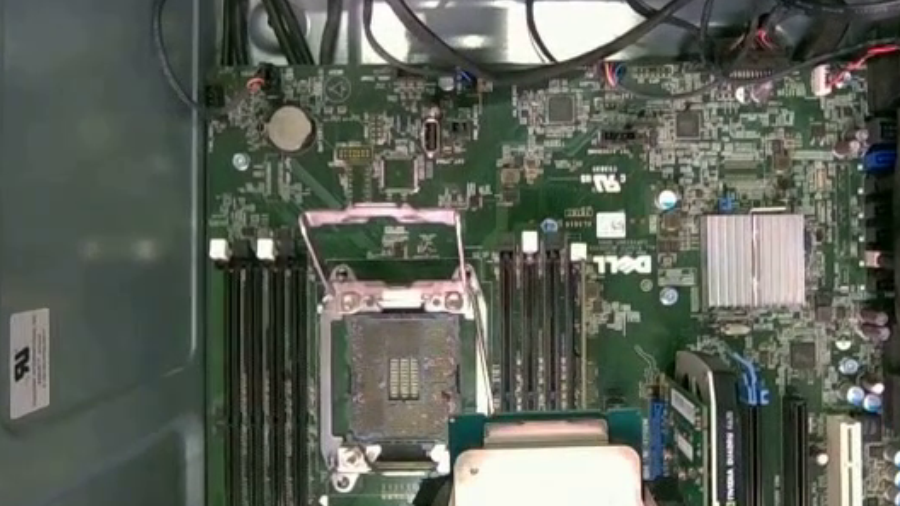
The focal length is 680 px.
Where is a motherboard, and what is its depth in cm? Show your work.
Pixel: (438, 247)
Endpoints: (209, 318), (883, 327)
Apparent span = sqrt((883 - 209)^2 + (327 - 318)^2) = 674 px
Real span: about 30.4 cm
Distance from the camera = focal length * real span / apparent span = 680 * 30.4 / 674 = 30.7 cm
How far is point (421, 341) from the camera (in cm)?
30.6
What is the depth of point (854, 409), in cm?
30.9
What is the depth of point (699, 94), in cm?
31.2
